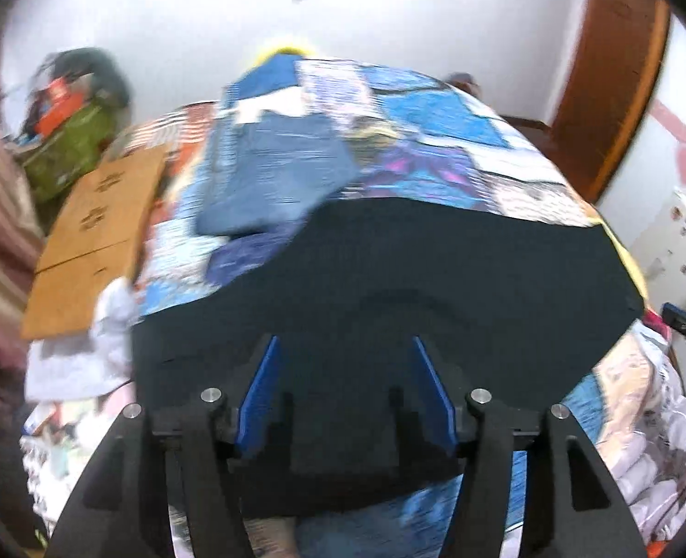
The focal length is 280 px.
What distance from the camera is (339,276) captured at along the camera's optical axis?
22.1 centimetres

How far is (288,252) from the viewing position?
25.2 cm

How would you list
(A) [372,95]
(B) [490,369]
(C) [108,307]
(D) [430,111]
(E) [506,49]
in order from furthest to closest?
1. (E) [506,49]
2. (A) [372,95]
3. (D) [430,111]
4. (C) [108,307]
5. (B) [490,369]

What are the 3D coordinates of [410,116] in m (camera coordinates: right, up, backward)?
(0.137, 0.330, -0.499)

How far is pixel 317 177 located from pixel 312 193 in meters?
0.043

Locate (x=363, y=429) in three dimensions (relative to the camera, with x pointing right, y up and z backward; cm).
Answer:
(1.2, -9.3, -15.8)

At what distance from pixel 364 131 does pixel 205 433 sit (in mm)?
539

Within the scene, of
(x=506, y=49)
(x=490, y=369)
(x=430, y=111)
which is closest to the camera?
(x=490, y=369)

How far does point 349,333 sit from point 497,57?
2.092 meters

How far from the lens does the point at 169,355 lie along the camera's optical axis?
0.218 m

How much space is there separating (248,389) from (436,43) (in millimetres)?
1862

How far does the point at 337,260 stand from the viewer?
230 millimetres

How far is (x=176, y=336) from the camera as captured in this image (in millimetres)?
227

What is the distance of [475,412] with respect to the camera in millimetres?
70

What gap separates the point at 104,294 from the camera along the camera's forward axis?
0.997ft

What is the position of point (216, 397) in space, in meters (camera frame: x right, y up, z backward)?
(-0.037, -0.034, -0.071)

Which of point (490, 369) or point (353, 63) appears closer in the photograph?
point (490, 369)

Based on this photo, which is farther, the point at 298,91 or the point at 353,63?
the point at 353,63

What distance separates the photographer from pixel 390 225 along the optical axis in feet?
0.811

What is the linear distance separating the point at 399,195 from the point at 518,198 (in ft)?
0.713

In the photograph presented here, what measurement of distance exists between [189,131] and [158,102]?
31.14 inches

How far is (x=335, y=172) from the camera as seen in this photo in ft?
1.336
